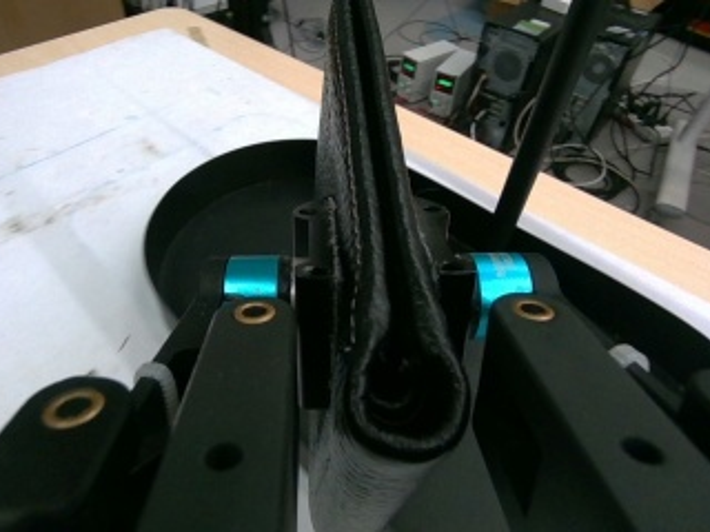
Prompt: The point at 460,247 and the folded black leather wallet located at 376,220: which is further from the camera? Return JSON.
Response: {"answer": "point at 460,247"}

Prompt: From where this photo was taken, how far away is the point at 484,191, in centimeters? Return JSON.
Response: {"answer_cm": 33.6}

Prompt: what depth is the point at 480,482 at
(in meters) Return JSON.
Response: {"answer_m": 0.189}

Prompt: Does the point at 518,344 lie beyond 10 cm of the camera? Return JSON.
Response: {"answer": false}

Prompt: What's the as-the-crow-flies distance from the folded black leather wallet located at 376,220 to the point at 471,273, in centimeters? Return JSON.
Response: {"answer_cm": 2.0}

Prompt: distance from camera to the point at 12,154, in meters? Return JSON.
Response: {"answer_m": 0.311}

